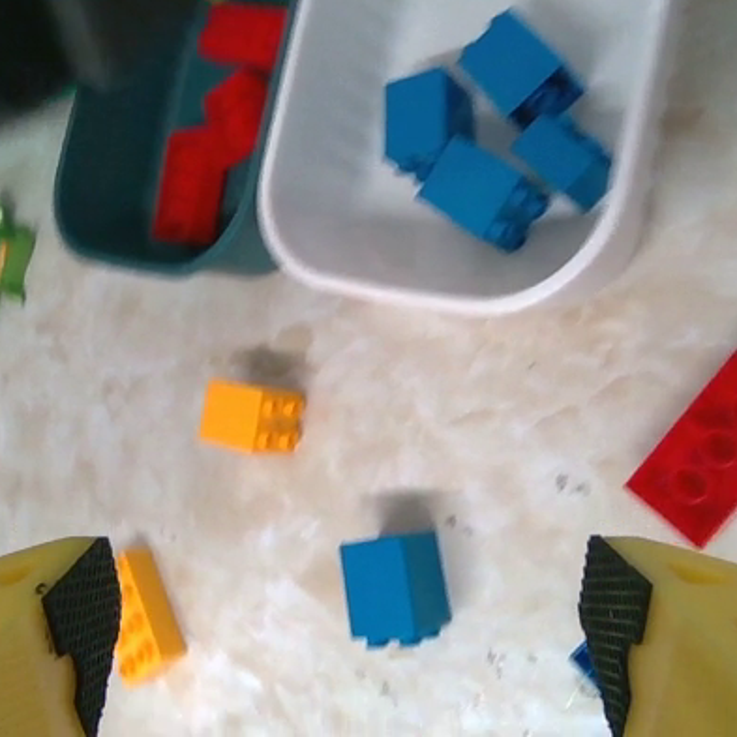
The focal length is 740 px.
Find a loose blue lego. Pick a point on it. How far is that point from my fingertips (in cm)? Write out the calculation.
Where the fingertips would meet: at (352, 573), depth ~ 9.3 cm
Loose blue lego: at (394, 589), depth ~ 29.8 cm
Forward = object depth - fingertip depth = 29.8 - 9.3 = 20.5 cm
Right of the fingertips ~ 1.9 cm
Down from the fingertips ~ 8.4 cm
Total distance = sqrt(forward**2 + right**2 + down**2) = sqrt(20.5**2 + 1.9**2 + 8.4**2) = 22.2 cm
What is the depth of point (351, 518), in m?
0.352
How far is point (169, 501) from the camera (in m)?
0.424
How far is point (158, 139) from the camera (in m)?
0.466
